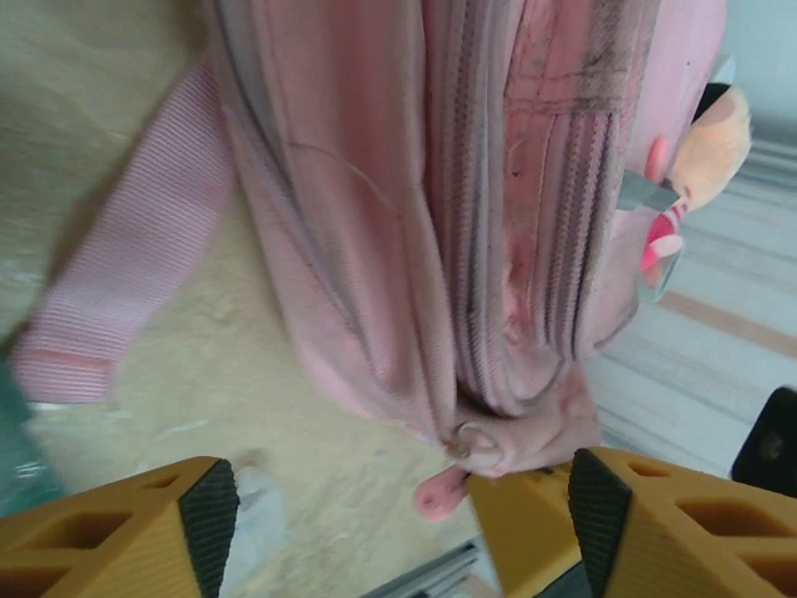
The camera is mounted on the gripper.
distance from camera to the pink strap?
[1] 0.064 m
[2] 0.044 m
[3] 0.092 m
[4] 0.133 m
[4]
I'd like to know the width of the pink strap.
[1] 0.063 m
[2] 0.134 m
[3] 0.030 m
[3]
Give me the longest visible dimension of the pink strap.
[1] 0.211 m
[2] 0.089 m
[3] 0.137 m
[4] 0.325 m
[2]
